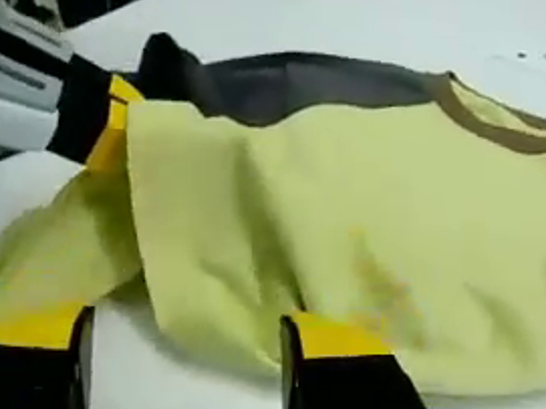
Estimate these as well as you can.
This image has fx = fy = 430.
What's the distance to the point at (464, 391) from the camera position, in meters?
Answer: I'd say 0.164 m.
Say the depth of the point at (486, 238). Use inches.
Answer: 8.6 in or so.
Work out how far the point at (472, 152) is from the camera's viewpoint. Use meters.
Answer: About 0.272 m.
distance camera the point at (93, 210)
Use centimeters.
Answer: About 19.7 cm from the camera.
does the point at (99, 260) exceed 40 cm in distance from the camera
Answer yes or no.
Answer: no
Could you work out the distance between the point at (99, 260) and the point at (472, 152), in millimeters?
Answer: My estimate is 242 mm.
